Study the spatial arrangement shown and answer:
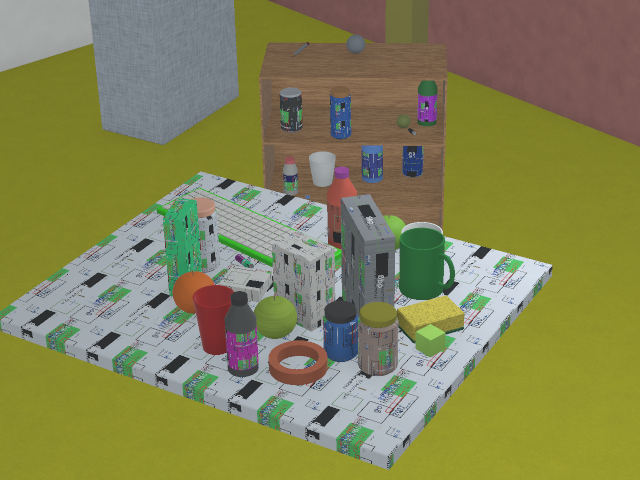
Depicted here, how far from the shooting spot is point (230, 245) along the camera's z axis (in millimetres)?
2867

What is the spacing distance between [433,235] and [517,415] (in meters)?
1.071

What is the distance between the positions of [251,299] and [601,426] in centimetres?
128.6

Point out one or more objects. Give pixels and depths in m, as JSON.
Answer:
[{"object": "box", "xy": [181, 240], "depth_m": 2.639}, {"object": "jar", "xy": [340, 331], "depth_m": 2.465}]

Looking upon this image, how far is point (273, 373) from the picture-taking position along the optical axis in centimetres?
246.1

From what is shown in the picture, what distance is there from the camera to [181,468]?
11.318 feet

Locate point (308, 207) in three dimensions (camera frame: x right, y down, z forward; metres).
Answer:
(-0.025, -0.072, 3.018)

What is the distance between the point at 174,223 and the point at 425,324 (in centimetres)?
51.6

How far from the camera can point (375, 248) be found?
8.058 ft

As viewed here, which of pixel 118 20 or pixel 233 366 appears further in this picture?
pixel 118 20

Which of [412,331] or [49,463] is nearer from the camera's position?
[412,331]

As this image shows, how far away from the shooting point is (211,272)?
2.787 m

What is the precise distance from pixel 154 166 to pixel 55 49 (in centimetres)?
119.5

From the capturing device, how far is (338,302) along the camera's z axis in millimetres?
2496

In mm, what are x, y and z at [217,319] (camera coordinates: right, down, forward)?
(-186, 144, 2484)

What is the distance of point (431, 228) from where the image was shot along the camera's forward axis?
2792 millimetres

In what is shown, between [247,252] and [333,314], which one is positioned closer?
[333,314]

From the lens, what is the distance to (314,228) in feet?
9.634
